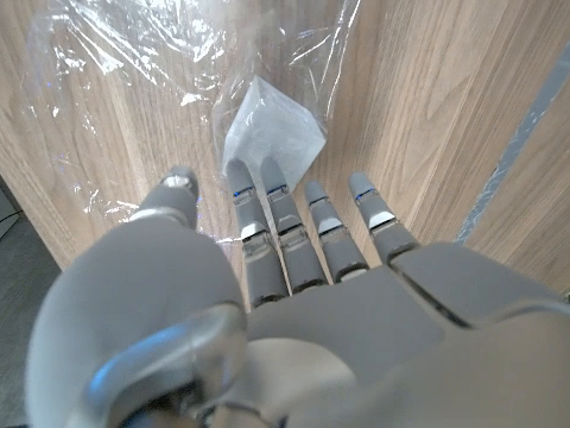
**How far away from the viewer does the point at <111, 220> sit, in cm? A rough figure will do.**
Looks like 25 cm.

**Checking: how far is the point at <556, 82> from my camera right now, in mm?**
Estimated at 236 mm.

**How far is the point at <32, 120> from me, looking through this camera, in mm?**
That's 192 mm.

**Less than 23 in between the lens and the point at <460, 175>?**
yes

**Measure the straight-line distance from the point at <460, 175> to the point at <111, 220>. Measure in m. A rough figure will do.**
I get 0.35 m.

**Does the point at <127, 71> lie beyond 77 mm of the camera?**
yes

